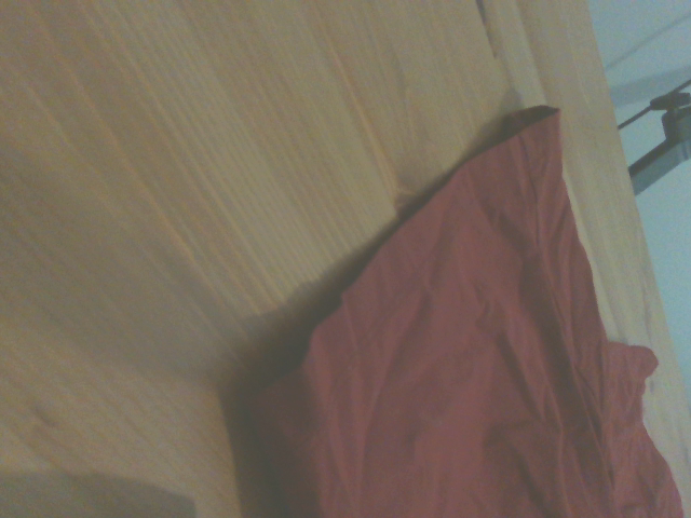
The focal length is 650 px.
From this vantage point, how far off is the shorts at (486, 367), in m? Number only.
0.276

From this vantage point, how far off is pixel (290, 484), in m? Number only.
0.166

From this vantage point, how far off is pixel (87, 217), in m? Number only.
0.132

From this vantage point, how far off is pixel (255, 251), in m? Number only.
0.172

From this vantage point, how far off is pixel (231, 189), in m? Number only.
0.167

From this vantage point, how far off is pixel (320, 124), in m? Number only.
0.201

